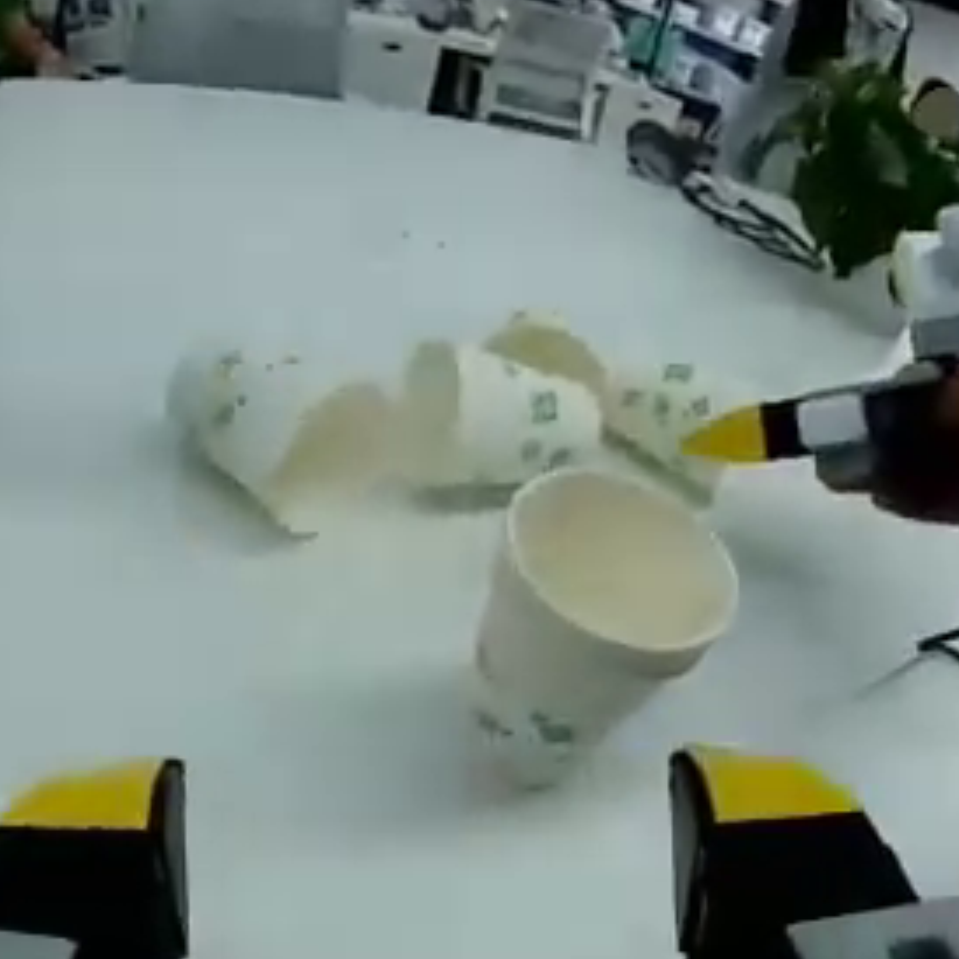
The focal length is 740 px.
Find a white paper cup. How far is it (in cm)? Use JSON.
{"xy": [617, 586], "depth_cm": 22.9}
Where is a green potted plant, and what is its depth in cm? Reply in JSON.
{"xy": [873, 183], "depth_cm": 69.2}
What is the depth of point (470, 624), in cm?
29.8
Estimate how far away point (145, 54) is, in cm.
133.7
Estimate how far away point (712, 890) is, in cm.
6.8
